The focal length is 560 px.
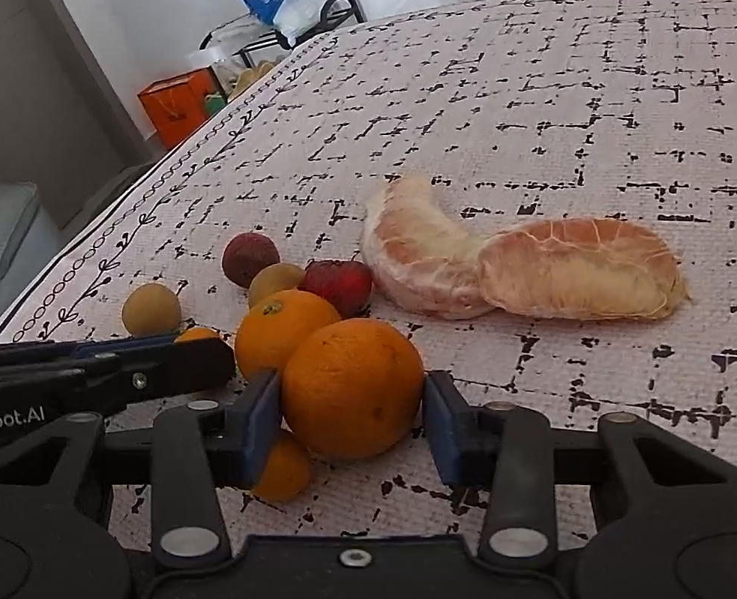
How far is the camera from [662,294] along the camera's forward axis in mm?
160

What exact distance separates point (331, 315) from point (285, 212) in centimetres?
11.2

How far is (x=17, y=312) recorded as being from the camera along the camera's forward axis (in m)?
0.331

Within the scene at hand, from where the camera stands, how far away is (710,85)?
0.756ft

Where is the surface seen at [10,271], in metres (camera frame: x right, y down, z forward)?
(-1.029, -0.058, 1.375)

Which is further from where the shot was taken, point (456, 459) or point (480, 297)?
point (480, 297)

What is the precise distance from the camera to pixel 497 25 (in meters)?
0.385

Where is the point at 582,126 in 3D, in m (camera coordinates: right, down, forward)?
(0.102, -0.080, 0.244)

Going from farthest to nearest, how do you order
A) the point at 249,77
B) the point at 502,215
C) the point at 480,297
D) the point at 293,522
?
the point at 249,77 > the point at 502,215 > the point at 480,297 > the point at 293,522

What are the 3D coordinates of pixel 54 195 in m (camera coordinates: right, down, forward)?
(-1.512, -0.474, 2.361)

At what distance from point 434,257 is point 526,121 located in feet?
0.363

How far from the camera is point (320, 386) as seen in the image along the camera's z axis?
0.502 ft

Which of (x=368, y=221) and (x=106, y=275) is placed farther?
(x=106, y=275)

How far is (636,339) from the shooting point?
162 mm

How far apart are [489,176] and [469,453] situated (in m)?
0.178

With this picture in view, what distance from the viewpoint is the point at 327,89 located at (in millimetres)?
405

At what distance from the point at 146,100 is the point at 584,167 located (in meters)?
2.651

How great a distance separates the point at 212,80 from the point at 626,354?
2.381 metres

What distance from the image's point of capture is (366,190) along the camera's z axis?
0.269 metres

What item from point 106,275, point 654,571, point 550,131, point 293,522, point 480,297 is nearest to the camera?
point 654,571

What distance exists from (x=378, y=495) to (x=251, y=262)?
0.412 feet

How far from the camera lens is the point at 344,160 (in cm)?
30.0

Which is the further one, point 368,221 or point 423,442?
point 368,221
